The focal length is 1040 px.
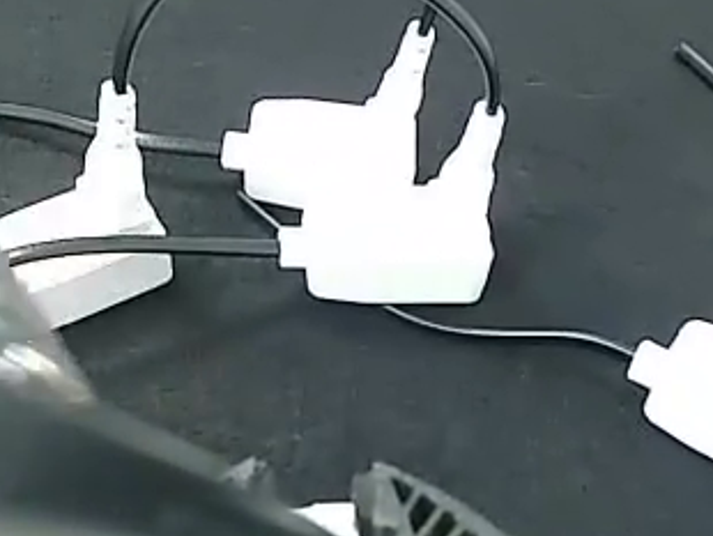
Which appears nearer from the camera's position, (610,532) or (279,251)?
(610,532)

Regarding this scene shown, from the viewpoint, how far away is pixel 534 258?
0.29 m

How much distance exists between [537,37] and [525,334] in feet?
0.40

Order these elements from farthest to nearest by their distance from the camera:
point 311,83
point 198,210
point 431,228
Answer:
1. point 311,83
2. point 198,210
3. point 431,228

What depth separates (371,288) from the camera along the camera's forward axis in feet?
0.92

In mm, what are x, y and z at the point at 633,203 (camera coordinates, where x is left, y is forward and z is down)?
(-82, 308, -19)

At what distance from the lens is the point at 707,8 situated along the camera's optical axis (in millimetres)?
361

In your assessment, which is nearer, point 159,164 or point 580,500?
point 580,500

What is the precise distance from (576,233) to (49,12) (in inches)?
7.44

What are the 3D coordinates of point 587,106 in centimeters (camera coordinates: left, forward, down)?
(-7.3, 33.2, -5.1)

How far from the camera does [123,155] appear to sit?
0.27m

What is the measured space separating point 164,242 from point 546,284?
0.343ft

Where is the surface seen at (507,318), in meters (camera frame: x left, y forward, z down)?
(-0.041, 0.282, 0.014)

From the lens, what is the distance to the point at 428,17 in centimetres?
27.9

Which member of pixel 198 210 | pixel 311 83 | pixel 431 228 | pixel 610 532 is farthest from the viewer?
pixel 311 83

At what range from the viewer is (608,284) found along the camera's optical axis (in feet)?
0.95

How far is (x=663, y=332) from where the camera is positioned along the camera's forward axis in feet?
0.92

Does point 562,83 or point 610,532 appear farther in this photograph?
point 562,83

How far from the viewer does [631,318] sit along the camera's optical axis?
0.28 metres

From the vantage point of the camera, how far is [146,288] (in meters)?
0.28

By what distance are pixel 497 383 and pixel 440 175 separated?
0.06 m

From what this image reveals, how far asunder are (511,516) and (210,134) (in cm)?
15.0

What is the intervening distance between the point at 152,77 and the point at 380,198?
0.320 feet
